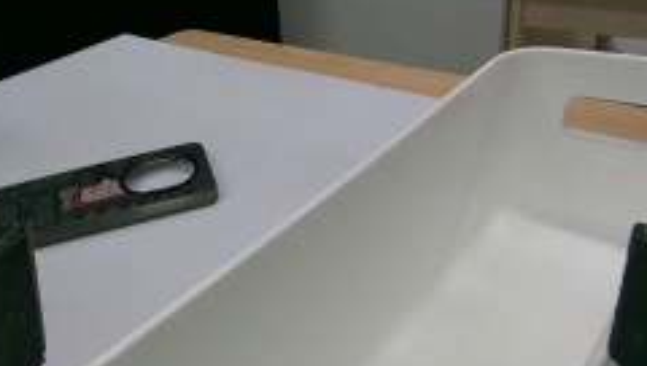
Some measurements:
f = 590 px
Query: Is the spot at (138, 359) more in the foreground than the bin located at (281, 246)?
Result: Yes.
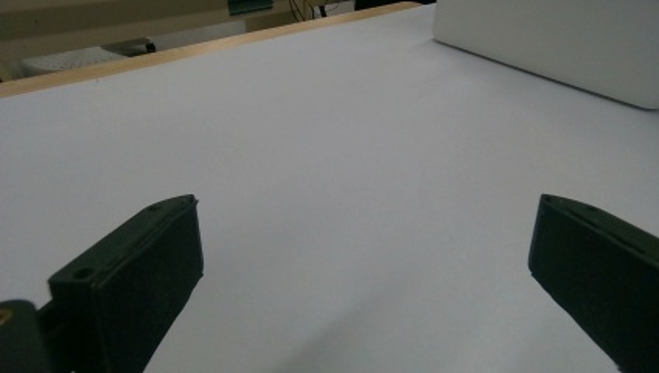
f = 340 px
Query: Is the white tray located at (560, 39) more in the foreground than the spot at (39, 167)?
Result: No.
